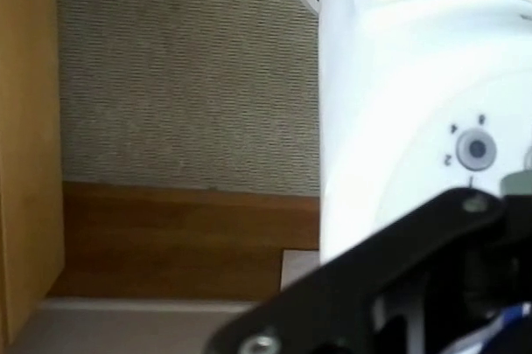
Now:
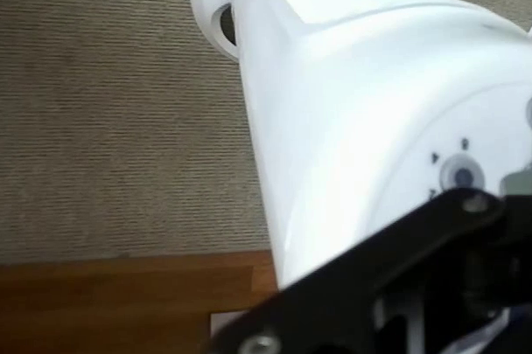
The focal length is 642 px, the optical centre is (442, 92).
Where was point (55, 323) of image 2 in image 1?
[150, 241]
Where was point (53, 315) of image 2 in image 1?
[149, 234]
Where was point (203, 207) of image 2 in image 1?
[284, 153]
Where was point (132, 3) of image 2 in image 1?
out of view
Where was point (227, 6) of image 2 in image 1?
out of view
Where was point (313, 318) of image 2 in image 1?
on the gripper
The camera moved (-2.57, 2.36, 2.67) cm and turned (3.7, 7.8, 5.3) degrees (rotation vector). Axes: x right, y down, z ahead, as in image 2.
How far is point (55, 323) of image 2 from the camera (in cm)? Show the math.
Match in image 1: (150, 241)
Lens distortion: small
Without the rotation = (150, 241) rotated by (-3.7, -7.8, -5.3) degrees = (49, 332)
Parallax in y = 332 - 323 = 9 px, too small to triangulate
Depth by eye ≈ 101.3 cm
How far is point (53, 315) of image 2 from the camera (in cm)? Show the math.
Match in image 1: (149, 234)
Lens distortion: small
Without the rotation = (149, 234) rotated by (-3.7, -7.8, -5.3) degrees = (47, 324)
Parallax in y = 324 - 315 = 9 px, too small to triangulate
Depth by eye ≈ 101.0 cm
